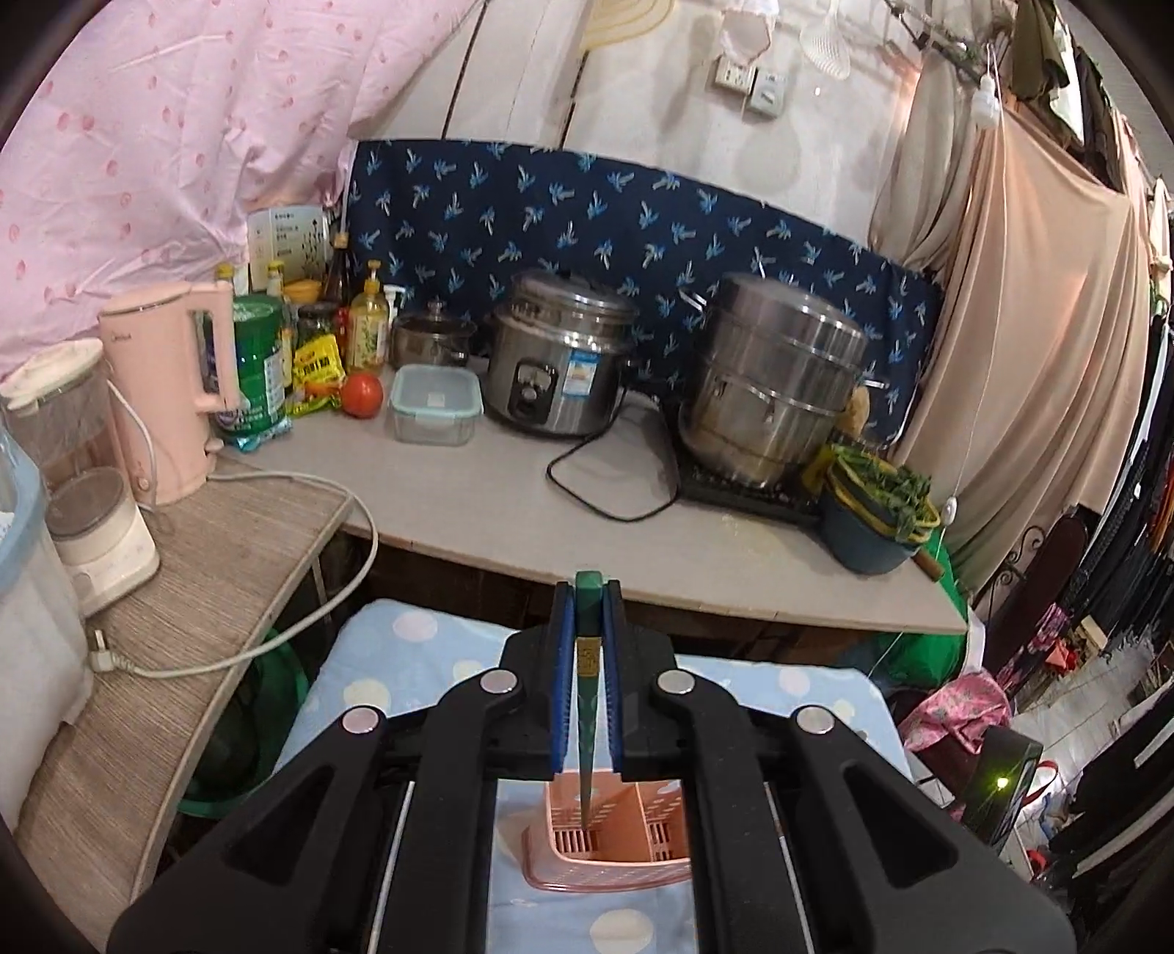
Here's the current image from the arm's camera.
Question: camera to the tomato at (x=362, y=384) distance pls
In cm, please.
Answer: It's 66.7 centimetres away.

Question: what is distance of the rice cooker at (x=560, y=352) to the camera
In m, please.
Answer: About 0.687 metres from the camera.

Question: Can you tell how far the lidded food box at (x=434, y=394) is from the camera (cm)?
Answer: 67.6 centimetres.

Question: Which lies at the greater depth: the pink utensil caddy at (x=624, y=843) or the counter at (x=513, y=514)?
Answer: The counter is the more distant one.

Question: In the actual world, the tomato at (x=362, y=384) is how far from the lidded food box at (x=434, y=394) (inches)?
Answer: 5.1 inches or so.

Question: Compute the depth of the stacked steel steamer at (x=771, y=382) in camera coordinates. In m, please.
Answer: Maybe 0.623 metres.

